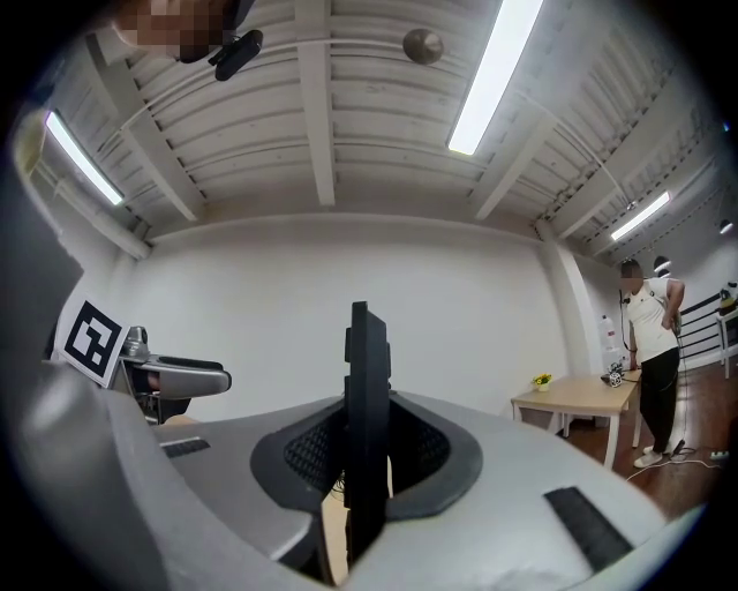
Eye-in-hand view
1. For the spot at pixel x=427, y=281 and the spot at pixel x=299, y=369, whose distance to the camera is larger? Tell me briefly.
The spot at pixel x=427, y=281 is farther.
